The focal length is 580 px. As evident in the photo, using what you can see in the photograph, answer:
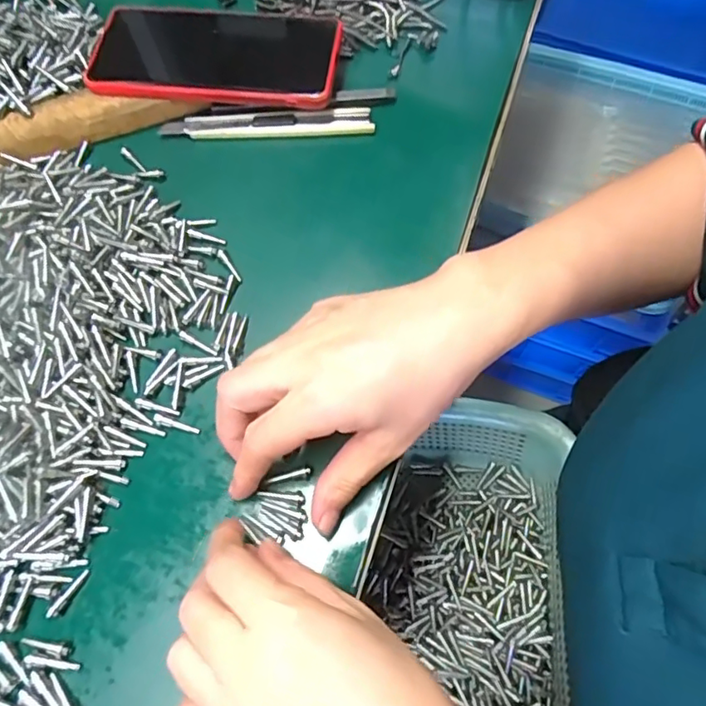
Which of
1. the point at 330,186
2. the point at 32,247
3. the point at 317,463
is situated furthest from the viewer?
the point at 330,186

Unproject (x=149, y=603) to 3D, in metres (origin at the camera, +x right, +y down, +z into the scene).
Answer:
(-0.096, 0.119, 0.274)

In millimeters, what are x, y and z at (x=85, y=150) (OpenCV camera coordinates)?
(-178, -135, 385)

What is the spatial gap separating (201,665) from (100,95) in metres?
0.348

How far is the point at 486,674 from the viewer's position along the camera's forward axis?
15.12 inches

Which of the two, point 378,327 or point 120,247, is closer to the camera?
point 378,327

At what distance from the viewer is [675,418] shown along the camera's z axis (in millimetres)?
209

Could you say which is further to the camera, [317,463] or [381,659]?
[317,463]

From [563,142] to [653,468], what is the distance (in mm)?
630

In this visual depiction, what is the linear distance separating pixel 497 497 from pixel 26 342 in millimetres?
337

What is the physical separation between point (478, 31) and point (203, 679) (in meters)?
0.465

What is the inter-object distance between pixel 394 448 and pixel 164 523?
0.124 metres

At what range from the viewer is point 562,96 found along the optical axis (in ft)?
2.472

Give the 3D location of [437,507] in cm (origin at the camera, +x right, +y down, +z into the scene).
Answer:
(6.5, 11.9, 44.5)

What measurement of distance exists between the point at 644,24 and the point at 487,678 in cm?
141.7

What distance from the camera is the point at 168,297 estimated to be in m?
0.336

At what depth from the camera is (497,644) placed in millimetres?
387

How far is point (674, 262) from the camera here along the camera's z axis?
0.982 ft

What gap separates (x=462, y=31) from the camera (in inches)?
17.72

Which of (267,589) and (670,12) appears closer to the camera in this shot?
(267,589)

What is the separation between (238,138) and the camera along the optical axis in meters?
0.382

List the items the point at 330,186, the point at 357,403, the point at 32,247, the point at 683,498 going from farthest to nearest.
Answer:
1. the point at 330,186
2. the point at 32,247
3. the point at 357,403
4. the point at 683,498

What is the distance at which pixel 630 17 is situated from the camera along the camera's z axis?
1.281 metres
